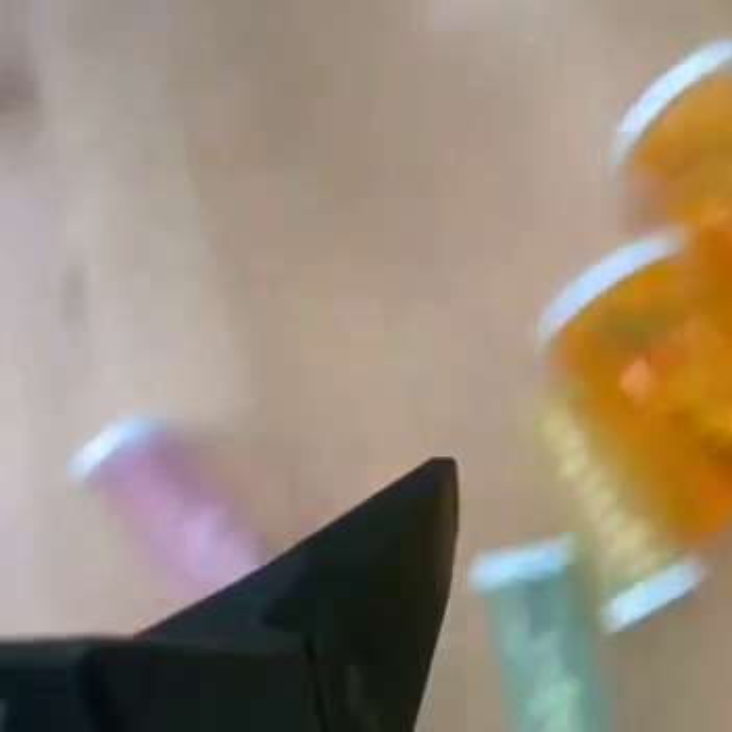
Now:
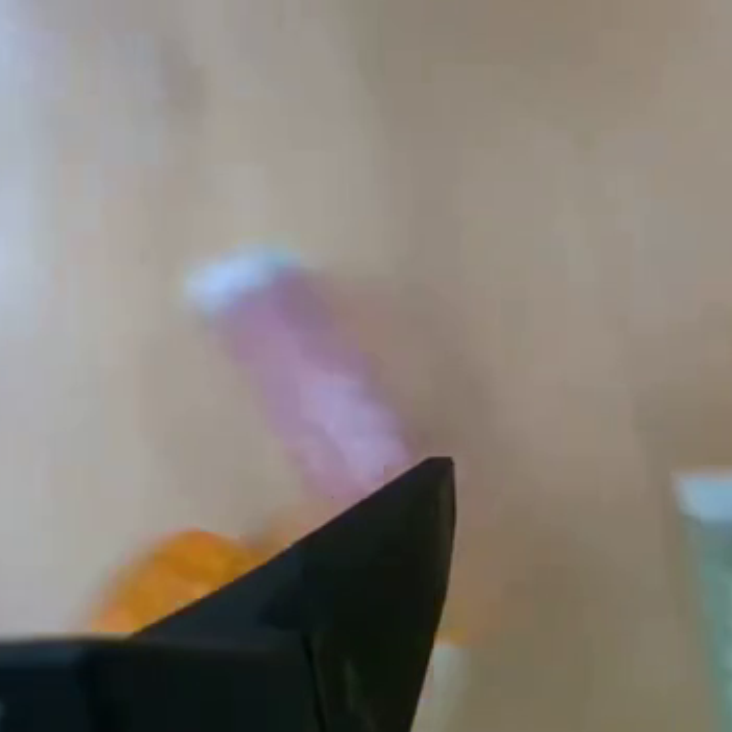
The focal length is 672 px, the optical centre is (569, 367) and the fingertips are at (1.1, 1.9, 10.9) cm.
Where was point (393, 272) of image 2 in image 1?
[246, 421]
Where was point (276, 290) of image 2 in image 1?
[153, 448]
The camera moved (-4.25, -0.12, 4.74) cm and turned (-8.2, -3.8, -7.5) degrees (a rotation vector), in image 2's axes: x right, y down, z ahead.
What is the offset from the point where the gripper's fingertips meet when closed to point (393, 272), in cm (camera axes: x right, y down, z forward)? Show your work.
Same point in image 1: (246, 421)
Lens distortion: small
Corrected for the turn = (246, 421) rotated by (8.2, 3.8, 7.5) degrees = (300, 286)
Disparity in x = 300 − 393 = -93 px
Pixels from centre = 300 − 569 = -269 px
Depth = (focal length × move right − pixels from centre × move ahead) / disparity = (672 × (-4.25) − (-269) × 4.74) / (-93) = (-2856 − (-1275.06)) / (-93) = -1580.94 / (-93) = 17.0 cm
Right of the camera = (x − centre x) × depth / focal length = (393 − 569) × 17.0 / 672 = -4.5 cm
Down from the camera = (y − centre y) × depth / focal length = (272 − 367) × 17.0 / 672 = -2.4 cm
Offset = (right, down, depth) − fingertips = (-4.5, -2.4, 17.0) − (1.1, 1.9, 10.9) = (-5.6, -4.3, 6.1) cm
Would the fingertips close on that exact spot? no
